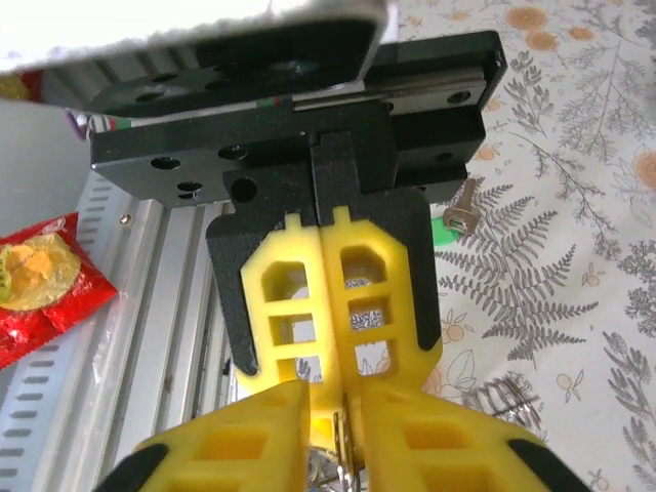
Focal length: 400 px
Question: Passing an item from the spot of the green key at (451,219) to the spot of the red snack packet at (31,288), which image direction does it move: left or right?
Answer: left

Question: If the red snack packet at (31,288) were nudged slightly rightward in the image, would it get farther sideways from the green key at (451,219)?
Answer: no

